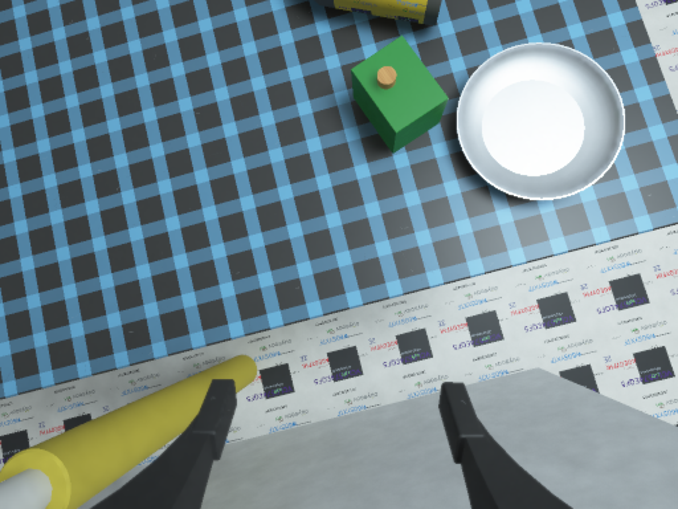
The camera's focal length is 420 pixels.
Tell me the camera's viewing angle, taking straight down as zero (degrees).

7 degrees

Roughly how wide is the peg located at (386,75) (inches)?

0.8 inches

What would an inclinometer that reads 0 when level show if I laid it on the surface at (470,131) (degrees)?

24 degrees

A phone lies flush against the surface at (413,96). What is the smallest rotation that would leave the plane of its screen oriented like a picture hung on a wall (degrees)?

90 degrees

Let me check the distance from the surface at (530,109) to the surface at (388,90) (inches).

6.9 inches

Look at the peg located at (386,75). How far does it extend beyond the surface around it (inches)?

0.4 inches

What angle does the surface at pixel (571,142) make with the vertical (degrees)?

90 degrees

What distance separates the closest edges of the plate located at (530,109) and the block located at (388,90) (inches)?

0.6 inches

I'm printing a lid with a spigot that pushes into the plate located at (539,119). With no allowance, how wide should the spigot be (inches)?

6.9 inches

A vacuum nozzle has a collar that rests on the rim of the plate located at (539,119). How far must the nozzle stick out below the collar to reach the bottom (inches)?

0.8 inches

